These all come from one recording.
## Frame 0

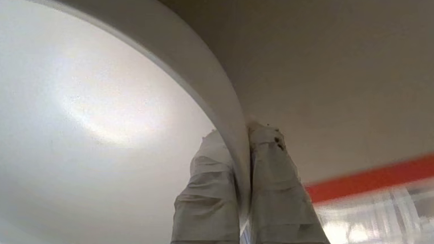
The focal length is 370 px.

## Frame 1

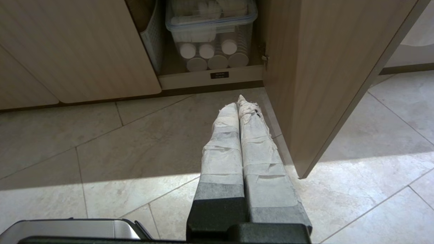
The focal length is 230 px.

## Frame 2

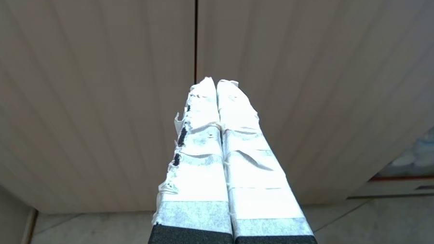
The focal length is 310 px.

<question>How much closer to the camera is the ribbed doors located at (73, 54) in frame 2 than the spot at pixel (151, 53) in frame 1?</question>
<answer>19.3 in</answer>
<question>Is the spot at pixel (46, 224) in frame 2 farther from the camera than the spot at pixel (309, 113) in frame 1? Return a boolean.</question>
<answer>true</answer>
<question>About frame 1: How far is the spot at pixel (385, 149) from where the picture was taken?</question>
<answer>29.8 in</answer>
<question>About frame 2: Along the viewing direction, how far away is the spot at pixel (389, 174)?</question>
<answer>36.3 in</answer>
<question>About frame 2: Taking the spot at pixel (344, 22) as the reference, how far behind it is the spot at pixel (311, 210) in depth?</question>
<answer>23.9 in</answer>
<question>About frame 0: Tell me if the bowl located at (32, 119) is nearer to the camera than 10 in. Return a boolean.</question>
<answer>true</answer>
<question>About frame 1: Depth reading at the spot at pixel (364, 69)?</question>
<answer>12.4 in</answer>
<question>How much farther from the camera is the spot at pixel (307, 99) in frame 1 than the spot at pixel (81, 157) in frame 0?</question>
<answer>14.1 in</answer>
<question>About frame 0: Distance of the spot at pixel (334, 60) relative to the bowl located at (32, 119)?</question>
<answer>5.2 in</answer>
